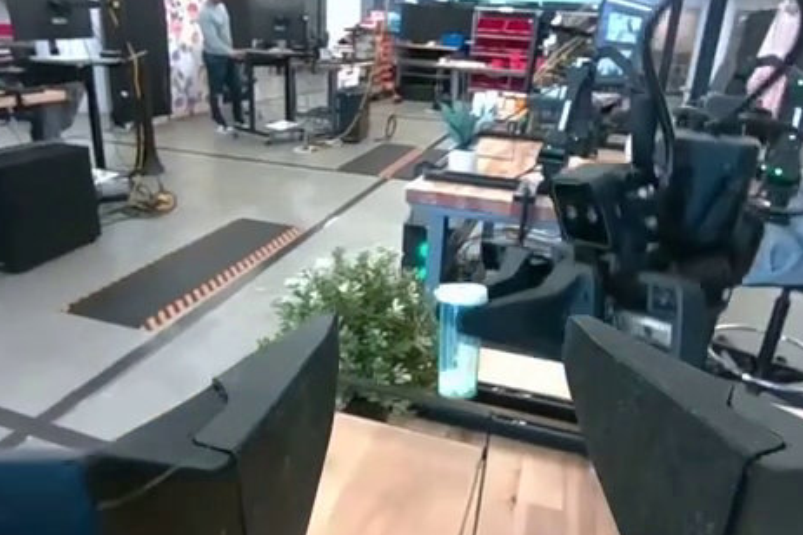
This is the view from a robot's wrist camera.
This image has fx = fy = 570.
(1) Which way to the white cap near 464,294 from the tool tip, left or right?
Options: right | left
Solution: right
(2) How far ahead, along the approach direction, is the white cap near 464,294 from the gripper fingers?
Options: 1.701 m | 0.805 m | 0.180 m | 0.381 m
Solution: 0.180 m
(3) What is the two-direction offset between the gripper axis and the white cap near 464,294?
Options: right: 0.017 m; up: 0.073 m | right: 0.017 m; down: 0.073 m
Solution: right: 0.017 m; down: 0.073 m
